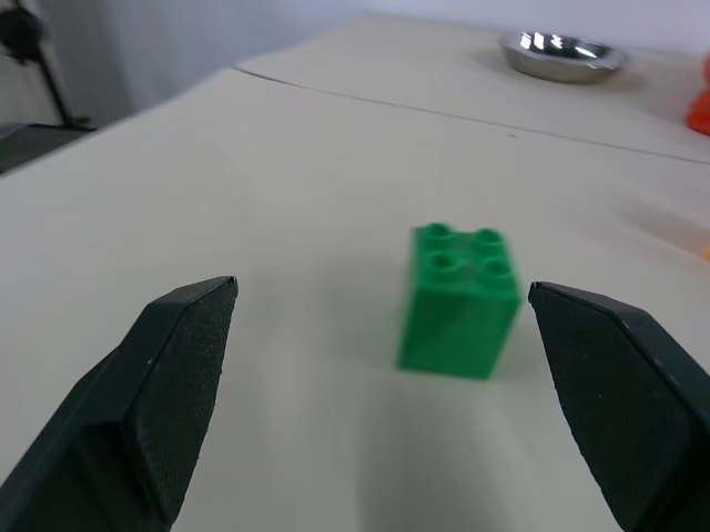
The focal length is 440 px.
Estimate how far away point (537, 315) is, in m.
0.101
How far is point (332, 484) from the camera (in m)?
0.111
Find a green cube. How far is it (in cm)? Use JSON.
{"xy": [457, 297], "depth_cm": 12.7}
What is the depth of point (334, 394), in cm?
13.4
